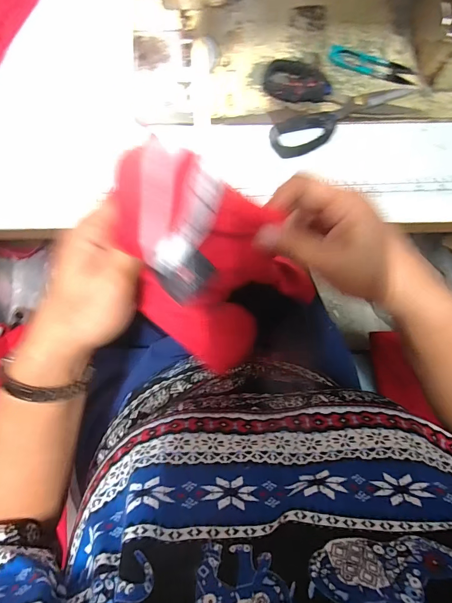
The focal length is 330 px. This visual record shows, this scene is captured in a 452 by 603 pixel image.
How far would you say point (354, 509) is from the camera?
0.210 meters

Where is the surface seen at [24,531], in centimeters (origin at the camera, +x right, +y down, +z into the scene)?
(-14.8, 16.9, 24.5)

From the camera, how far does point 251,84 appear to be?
380 millimetres

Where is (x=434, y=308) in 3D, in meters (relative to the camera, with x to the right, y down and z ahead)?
(0.146, 0.005, 0.232)

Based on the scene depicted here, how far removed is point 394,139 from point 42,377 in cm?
61.6

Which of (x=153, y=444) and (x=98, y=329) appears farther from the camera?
(x=153, y=444)

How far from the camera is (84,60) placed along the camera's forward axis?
37.9 centimetres

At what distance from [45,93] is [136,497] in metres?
0.413

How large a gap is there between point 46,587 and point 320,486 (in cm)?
18.0

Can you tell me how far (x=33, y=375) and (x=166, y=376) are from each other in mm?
211

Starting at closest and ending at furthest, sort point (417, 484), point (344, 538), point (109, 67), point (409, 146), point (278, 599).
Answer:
1. point (278, 599)
2. point (344, 538)
3. point (417, 484)
4. point (109, 67)
5. point (409, 146)

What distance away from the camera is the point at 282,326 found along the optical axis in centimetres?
103.6

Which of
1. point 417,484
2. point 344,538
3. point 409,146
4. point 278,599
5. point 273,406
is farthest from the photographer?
point 409,146

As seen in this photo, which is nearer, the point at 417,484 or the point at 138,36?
the point at 417,484

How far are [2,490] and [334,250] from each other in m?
0.295

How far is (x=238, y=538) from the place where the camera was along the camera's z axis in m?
0.196

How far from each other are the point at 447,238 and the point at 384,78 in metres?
0.769

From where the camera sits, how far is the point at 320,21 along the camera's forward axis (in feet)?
1.269

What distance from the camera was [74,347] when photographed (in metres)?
0.217

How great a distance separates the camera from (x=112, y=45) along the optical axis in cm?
38.3

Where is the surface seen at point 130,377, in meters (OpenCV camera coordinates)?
(-0.128, 0.103, 0.448)

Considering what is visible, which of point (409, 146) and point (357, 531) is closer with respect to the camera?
point (357, 531)

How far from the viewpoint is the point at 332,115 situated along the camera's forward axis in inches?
14.30
